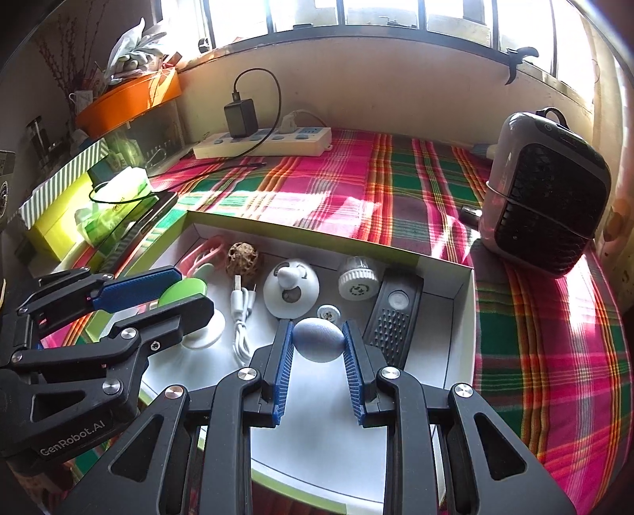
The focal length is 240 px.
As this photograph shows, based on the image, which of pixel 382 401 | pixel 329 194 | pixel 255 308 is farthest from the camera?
pixel 329 194

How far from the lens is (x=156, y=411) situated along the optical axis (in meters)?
0.053

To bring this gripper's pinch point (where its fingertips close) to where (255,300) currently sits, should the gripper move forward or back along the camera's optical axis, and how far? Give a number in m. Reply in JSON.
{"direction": "forward", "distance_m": 0.041}

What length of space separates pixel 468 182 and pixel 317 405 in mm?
319

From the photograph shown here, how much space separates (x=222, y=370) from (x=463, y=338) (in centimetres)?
14.6

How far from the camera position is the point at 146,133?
36.2 centimetres

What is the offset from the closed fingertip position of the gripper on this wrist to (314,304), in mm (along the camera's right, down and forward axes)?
(-2, -13, 20)

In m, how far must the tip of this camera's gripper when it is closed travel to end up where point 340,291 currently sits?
0.035

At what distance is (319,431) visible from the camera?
11.0cm

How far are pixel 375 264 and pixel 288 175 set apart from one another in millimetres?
192

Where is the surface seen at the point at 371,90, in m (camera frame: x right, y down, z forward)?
(0.100, -0.308, 0.341)

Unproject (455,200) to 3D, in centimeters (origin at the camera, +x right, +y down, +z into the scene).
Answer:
(16.2, -7.6, 24.2)

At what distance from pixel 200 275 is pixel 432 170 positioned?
311mm

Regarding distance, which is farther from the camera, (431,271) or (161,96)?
(161,96)

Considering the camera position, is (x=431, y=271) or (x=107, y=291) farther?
(x=431, y=271)

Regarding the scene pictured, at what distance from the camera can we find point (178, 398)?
0.061 metres

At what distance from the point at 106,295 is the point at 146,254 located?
0.267 ft

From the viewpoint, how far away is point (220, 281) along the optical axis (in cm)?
18.5

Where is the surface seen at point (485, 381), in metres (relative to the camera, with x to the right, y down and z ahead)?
(0.108, 0.073, 0.114)

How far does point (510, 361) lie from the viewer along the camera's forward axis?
0.385ft

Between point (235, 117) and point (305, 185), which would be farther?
point (235, 117)

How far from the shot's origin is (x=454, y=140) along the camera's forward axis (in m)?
0.352

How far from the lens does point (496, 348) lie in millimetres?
126

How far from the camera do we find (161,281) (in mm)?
124

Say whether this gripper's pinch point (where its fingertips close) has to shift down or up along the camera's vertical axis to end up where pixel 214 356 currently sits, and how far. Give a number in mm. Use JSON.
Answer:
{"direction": "down", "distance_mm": 23}

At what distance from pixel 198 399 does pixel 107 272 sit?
234 millimetres

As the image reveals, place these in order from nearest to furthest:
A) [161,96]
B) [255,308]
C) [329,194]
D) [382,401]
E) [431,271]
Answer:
[382,401]
[431,271]
[255,308]
[329,194]
[161,96]
